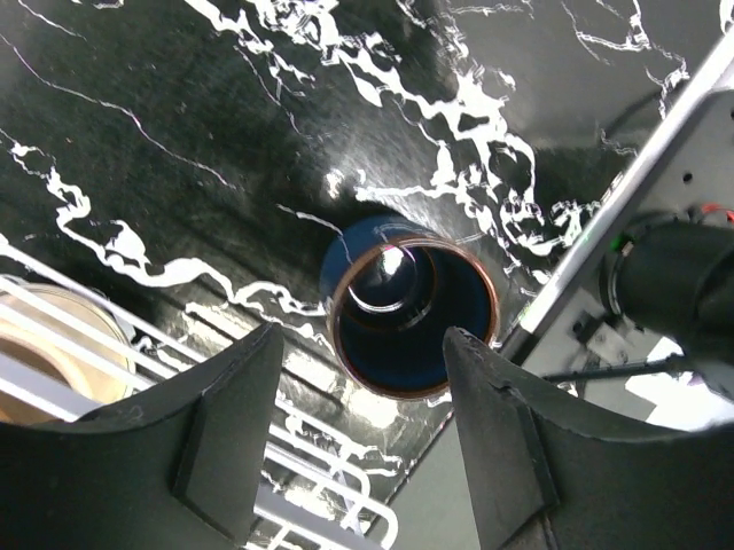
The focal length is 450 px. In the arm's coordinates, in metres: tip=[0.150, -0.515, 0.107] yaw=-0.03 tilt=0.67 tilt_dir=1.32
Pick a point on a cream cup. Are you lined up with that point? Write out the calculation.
Cream cup: pixel (46, 344)
Where the gripper would land if lowered vertically: (335, 278)
Offset right in the image ≈ -0.111 m
Offset up in the image ≈ -0.007 m
Image right, in the arm's axes = (cos(yaw), sin(yaw)) = (cos(-0.03), sin(-0.03)) = (1.000, -0.030)
Image up, in the arm's axes = (-sin(yaw), cos(yaw)) = (0.030, 1.000)
Move = offset right × image right + offset up × image up = -0.111 × (1.000, -0.030) + (-0.007) × (0.030, 1.000) = (-0.111, -0.004) m
Goal = tip + move = (0.150, -0.515) + (-0.111, -0.004) = (0.039, -0.519) m
Distance to move = √((-0.111)² + (-0.004)²) = 0.111 m
Lined up (within 0.02 m)? 0.111 ≥ 0.02, so no
